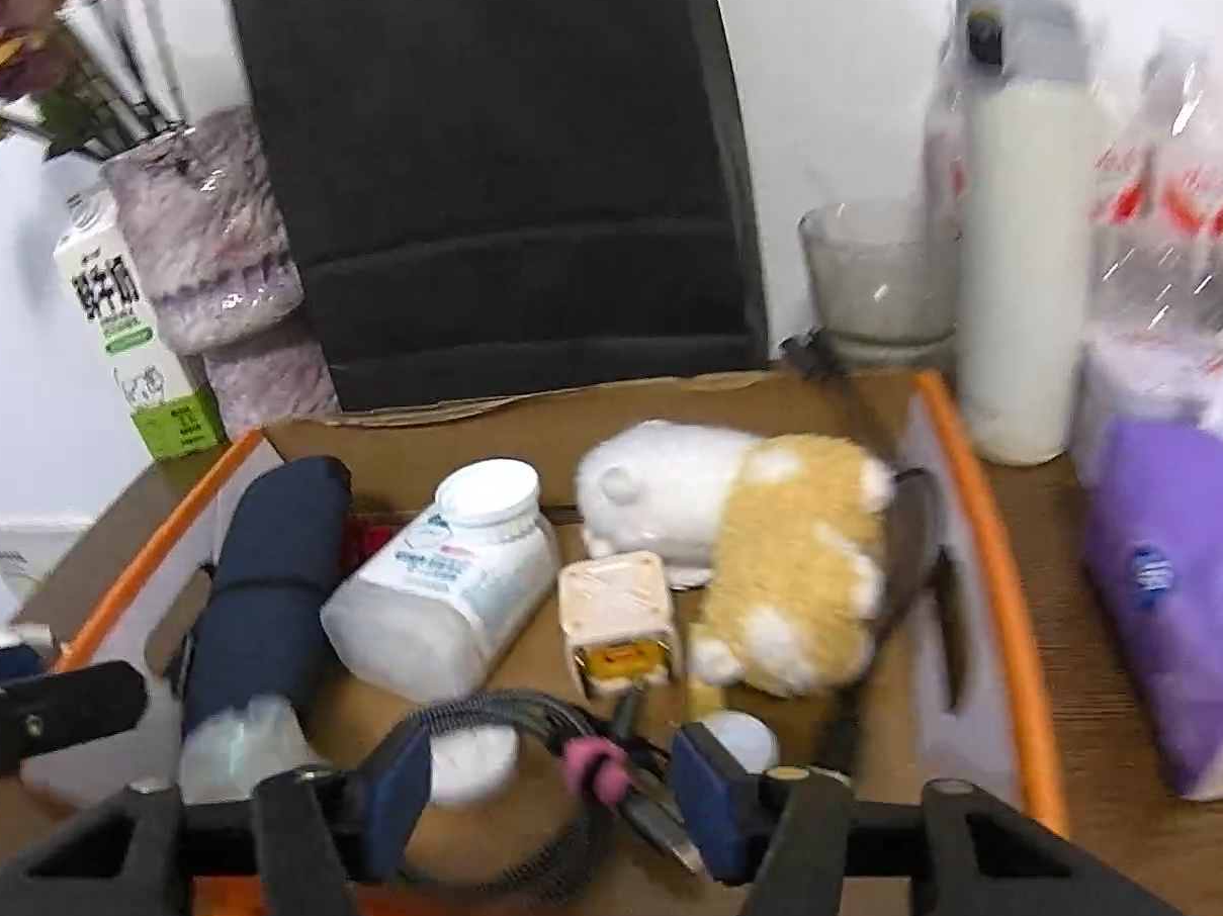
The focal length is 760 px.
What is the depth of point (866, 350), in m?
0.34
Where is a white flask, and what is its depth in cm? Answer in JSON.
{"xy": [1023, 257], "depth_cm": 26.2}
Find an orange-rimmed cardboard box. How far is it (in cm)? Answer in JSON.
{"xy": [999, 563], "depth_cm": 18.8}
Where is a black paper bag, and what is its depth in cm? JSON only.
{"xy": [492, 125], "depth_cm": 31.9}
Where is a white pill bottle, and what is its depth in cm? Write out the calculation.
Location: (451, 585)
Endpoints: (364, 683), (539, 503)
Size in the image = sqrt((539 - 364)**2 + (683 - 503)**2) = 251 px
Actual size ~ 9.8 cm
Distance = focal length * actual size / size in the image = 760 * 9.8 / 251 = 29.7 cm
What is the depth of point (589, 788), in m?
0.22
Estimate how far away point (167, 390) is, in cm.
51.5
